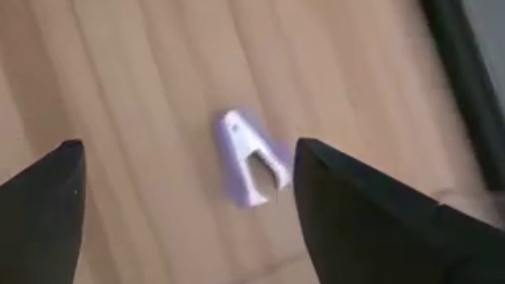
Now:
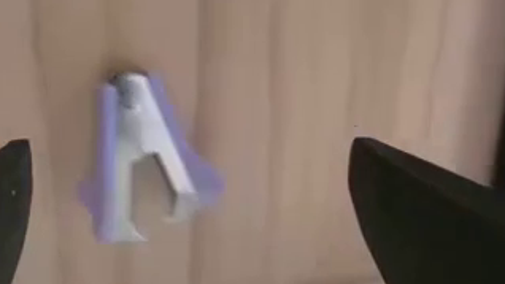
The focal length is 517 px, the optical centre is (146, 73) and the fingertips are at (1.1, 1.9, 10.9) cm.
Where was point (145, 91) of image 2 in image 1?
[239, 119]
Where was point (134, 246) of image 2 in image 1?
[262, 206]
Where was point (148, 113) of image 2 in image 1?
[245, 130]
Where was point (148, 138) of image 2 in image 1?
[250, 144]
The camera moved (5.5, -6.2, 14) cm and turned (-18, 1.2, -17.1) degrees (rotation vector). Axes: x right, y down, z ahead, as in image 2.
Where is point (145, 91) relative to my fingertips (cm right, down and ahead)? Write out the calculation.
Same point in image 1: (239, 119)
Lens distortion: small
With the camera's turn undone = (239, 119) rotated by (18, -1.2, 17.1) degrees = (236, -19)
Shift in y = -19 − 91 = -110 px
Pixels from centre = -19 − 73 = -92 px
Depth = (focal length × move down − pixels from centre × move ahead) ÷ shift = (517 × (-6.2) − (-92) × 14) ÷ (-110) = (-3205.4 − (-1288)) ÷ (-110) = -1917.4 ÷ (-110) = 17.4 cm
Right of the camera = (x − centre x) × depth ÷ focal length = (145 − 146) × 17.4 ÷ 517 = 0.0 cm
Down from the camera = (y − centre y) × depth ÷ focal length = (91 − 73) × 17.4 ÷ 517 = 0.6 cm
From the fingertips = (right, down, depth) − fingertips = (0.0, 0.6, 17.4) − (1.1, 1.9, 10.9) = (-1.1, -1.3, 6.5) cm
Between the fingers? no
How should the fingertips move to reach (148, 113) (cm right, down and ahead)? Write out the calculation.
Same point in image 1: (245, 130)
Lens distortion: small
With the camera's turn undone = (245, 130) rotated by (18, -1.2, 17.1) degrees = (238, -6)
Shift in y = -6 − 113 = -119 px
Pixels from centre = -6 − 73 = -79 px
Depth = (focal length × move down − pixels from centre × move ahead) ÷ shift = (517 × (-6.2) − (-79) × 14) ÷ (-119) = (-3205.4 − (-1106)) ÷ (-119) = -2099.4 ÷ (-119) = 17.6 cm
Right of the camera = (x − centre x) × depth ÷ focal length = (148 − 146) × 17.6 ÷ 517 = 0.1 cm
Down from the camera = (y − centre y) × depth ÷ focal length = (113 − 73) × 17.6 ÷ 517 = 1.4 cm
From the fingertips = (right, down, depth) − fingertips = (0.1, 1.4, 17.6) − (1.1, 1.9, 10.9) = (-1.0, -0.5, 6.7) cm
Between the fingers? no
